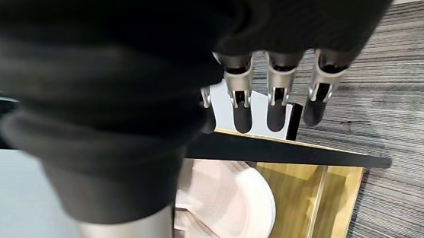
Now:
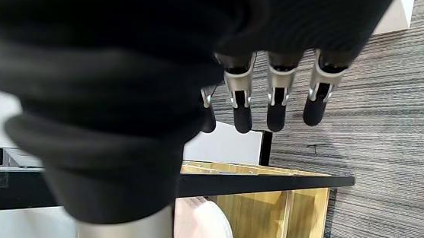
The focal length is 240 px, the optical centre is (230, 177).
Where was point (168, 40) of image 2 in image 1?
on the gripper
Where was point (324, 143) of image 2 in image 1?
[360, 120]
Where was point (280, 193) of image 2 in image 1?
[314, 169]
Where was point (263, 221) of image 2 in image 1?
[293, 197]
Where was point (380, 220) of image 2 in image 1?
[415, 207]
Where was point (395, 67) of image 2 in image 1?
out of view
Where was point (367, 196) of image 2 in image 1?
[404, 180]
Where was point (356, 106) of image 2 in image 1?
[402, 80]
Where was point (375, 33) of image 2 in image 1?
out of view
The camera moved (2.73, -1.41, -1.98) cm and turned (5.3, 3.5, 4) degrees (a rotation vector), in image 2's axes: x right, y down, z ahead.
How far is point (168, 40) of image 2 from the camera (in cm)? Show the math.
Match in image 1: it moves with the camera, so can't triangulate
Depth ≈ 4.5 cm
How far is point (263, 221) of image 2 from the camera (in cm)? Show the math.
Match in image 1: (293, 197)
Lens distortion: small
Corrected for the turn = (293, 197) rotated by (-5.3, -3.5, -4) degrees = (280, 215)
Disparity in x = 280 − 263 = 17 px
Pixels from centre = 280 − 230 = 50 px
Depth = (focal length × move right − pixels from centre × move ahead) / disparity = (240 × 2.73 − 50 × (-1.98)) / 17 = (655.2 − (-99)) / 17 = 754.2 / 17 = 44.4 cm
